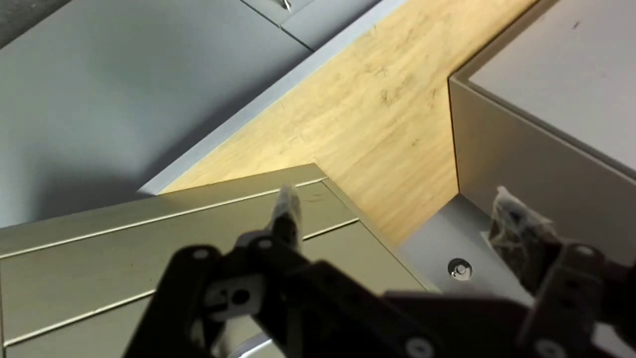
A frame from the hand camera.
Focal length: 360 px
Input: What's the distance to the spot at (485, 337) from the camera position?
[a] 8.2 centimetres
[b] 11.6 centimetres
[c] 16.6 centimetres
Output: a
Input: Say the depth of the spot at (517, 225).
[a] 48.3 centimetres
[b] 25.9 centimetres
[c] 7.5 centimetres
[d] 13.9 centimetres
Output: d
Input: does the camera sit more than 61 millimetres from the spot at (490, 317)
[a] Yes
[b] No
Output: a
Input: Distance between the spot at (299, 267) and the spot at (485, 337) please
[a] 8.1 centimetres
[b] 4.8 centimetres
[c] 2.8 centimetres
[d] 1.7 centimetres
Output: b
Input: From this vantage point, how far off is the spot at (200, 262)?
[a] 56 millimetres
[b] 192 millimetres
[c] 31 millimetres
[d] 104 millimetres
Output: d
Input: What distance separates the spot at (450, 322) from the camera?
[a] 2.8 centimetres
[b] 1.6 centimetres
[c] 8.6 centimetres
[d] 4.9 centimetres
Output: c
